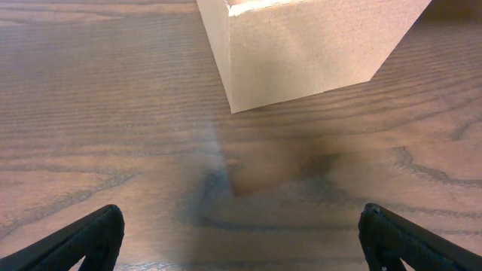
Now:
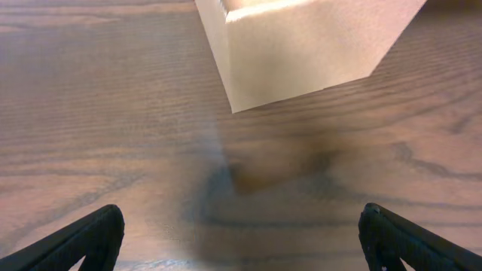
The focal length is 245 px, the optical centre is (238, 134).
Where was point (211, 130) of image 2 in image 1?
[209, 130]
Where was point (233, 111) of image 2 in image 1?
[232, 112]
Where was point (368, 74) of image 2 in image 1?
[369, 79]
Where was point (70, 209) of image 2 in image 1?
[60, 207]
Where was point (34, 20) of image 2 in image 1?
[33, 16]
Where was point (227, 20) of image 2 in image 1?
[230, 14]
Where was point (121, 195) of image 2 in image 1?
[114, 193]
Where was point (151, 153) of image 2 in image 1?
[147, 151]
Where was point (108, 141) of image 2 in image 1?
[103, 138]
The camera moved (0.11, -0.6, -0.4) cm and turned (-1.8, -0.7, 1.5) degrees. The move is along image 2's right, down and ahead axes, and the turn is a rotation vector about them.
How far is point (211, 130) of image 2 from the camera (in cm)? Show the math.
Match in image 1: (209, 130)
Lens distortion: small
Without the rotation = (209, 130) rotated by (1.8, 0.7, -1.5) degrees = (212, 123)
Shift in y = 123 - 130 = -7 px, too small to triangulate
Depth: about 20.8 cm
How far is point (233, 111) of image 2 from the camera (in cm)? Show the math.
Match in image 1: (232, 112)
Lens distortion: small
Without the rotation = (232, 112) rotated by (1.8, 0.7, -1.5) degrees = (234, 104)
Shift in y = 104 - 111 = -7 px, too small to triangulate
Depth: about 21.3 cm
